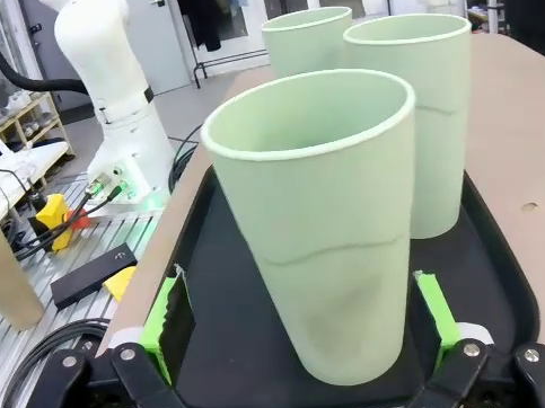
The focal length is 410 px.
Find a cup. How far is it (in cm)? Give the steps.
Location: (332, 277)
Edges: (239, 227), (409, 227)
Apparent size = 409 − 239 = 170 px
Actual size ≈ 7.0 cm
Distance from the camera = focal length × actual size ÷ apparent size = 410 × 7.0 ÷ 170 = 16.9 cm
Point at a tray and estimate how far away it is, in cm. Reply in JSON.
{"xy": [242, 367], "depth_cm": 23.4}
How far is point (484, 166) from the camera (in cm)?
37.6
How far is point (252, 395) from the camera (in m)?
0.21
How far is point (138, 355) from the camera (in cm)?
9.1
